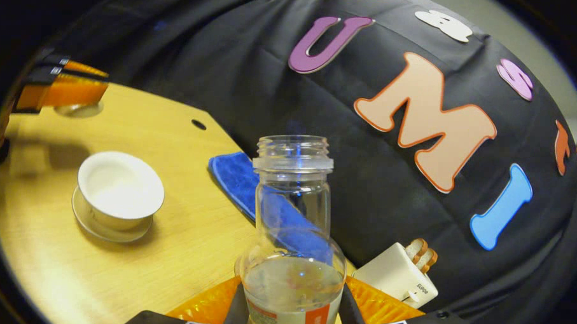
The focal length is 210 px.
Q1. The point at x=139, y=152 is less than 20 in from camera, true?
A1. Yes.

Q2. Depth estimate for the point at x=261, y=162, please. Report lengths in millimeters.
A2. About 95 mm from the camera.

